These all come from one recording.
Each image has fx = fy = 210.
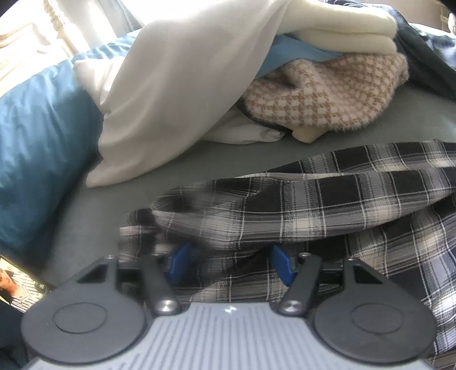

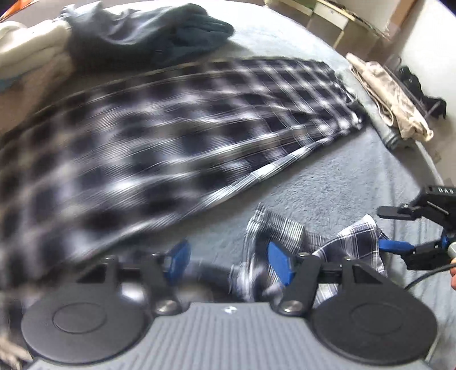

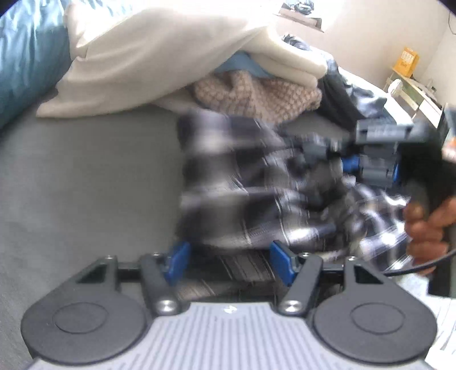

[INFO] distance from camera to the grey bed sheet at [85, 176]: 22 centimetres
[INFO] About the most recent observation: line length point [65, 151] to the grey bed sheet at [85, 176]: 7 centimetres
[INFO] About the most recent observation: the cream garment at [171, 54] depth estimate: 24 centimetres
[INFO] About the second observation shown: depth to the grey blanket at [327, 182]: 29 centimetres
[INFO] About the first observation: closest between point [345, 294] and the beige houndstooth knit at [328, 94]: point [345, 294]
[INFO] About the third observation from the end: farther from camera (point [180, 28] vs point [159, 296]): point [180, 28]
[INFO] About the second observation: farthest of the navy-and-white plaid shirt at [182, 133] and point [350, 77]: point [350, 77]
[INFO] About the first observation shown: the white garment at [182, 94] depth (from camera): 21 centimetres
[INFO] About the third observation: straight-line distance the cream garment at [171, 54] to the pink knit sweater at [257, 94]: 15 centimetres
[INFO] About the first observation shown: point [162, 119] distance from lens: 23 centimetres
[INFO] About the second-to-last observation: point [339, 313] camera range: 5 centimetres
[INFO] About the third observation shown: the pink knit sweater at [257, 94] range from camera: 31 centimetres
